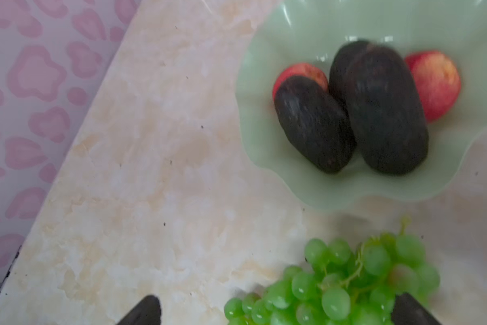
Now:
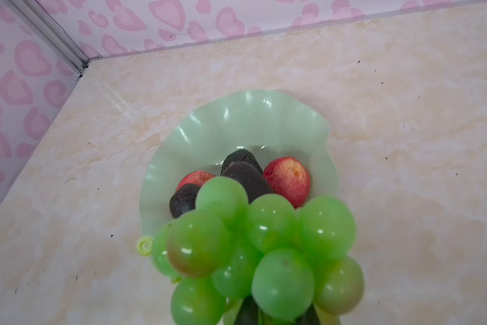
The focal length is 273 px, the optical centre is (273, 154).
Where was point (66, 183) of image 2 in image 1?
[156, 69]
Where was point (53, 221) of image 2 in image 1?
[147, 105]
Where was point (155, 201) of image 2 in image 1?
[253, 94]
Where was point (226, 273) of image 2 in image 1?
moved
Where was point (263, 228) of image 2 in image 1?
moved
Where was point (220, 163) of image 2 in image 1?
[327, 57]
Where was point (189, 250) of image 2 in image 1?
moved
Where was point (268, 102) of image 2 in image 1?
out of view
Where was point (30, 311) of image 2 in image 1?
[133, 183]
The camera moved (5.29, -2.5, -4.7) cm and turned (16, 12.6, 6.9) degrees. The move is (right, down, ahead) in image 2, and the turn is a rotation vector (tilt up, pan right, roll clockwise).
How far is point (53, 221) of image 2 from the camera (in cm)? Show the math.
Match in image 1: (147, 105)
Lens distortion: small, but non-square pixels can throw off triangulation
Estimated depth ≈ 41.2 cm
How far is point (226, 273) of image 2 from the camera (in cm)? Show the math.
Match in image 1: it moved, so can't triangulate
Estimated depth ≈ 8.5 cm
